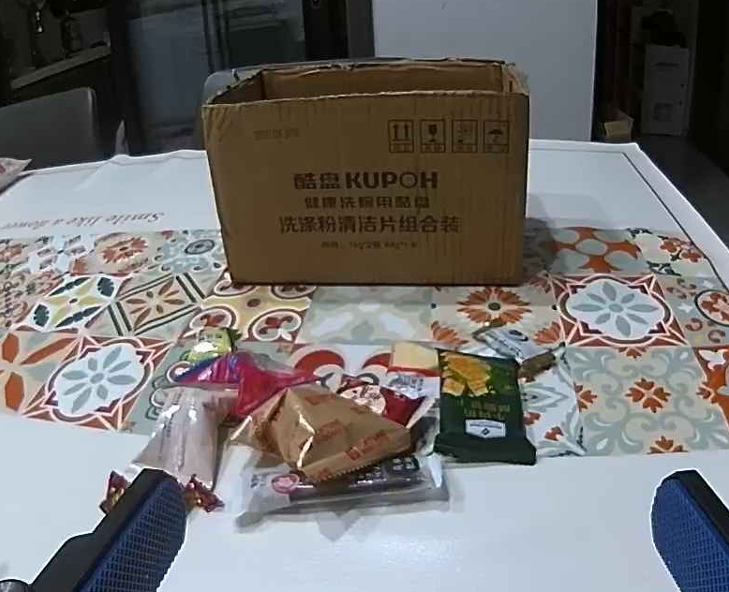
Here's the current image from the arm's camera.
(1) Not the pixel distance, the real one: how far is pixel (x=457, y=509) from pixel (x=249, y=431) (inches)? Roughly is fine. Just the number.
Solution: 4
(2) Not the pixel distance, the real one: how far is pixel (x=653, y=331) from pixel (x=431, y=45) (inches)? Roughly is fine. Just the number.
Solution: 50
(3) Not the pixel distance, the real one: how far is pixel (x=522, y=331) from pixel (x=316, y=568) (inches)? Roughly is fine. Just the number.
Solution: 9
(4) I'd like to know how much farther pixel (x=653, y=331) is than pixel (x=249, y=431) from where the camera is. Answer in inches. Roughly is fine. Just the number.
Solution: 3
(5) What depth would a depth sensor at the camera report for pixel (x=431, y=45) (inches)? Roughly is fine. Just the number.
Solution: 56
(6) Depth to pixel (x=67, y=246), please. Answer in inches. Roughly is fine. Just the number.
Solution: 23
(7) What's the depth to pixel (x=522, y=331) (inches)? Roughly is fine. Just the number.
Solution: 15
